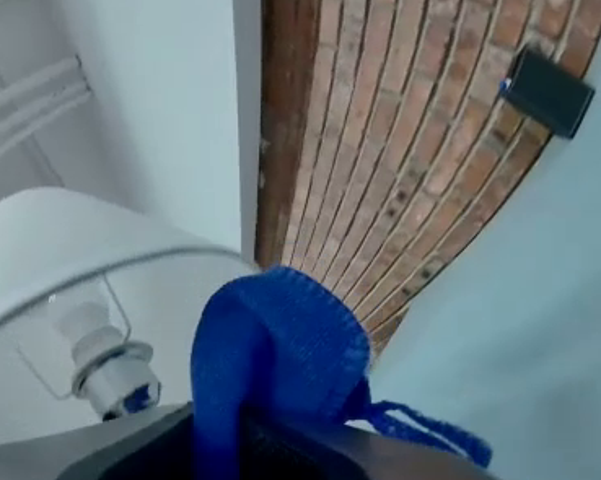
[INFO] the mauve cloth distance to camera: Not in view
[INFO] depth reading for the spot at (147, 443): 48 mm
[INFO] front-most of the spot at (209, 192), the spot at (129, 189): The spot at (209, 192)
